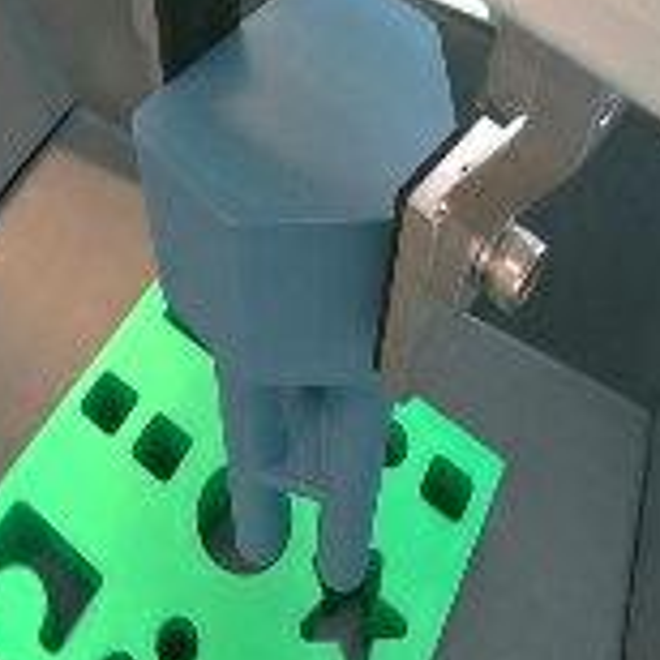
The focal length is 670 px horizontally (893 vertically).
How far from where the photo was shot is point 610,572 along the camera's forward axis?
1.431ft

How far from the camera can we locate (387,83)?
15.1 centimetres

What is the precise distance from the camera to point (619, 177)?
43.5 centimetres

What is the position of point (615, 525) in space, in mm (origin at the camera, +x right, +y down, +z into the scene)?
(186, 97, 453)

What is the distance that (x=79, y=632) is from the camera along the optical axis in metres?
0.318

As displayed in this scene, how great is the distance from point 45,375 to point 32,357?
1.4cm

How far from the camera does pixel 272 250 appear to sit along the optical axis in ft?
0.444

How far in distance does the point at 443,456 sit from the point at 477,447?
0.022 meters

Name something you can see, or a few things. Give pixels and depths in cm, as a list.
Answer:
- board [49,507]: 34.4 cm

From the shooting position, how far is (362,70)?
15.4cm

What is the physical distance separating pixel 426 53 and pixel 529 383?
14.45 inches

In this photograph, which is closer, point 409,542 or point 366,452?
point 366,452

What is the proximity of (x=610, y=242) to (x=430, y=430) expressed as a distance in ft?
0.520

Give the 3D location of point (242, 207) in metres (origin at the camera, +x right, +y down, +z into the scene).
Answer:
(-0.018, -0.018, 0.132)

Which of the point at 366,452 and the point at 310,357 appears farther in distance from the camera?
the point at 366,452

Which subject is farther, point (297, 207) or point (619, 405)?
point (619, 405)

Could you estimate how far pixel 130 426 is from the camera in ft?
1.231

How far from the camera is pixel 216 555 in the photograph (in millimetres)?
393
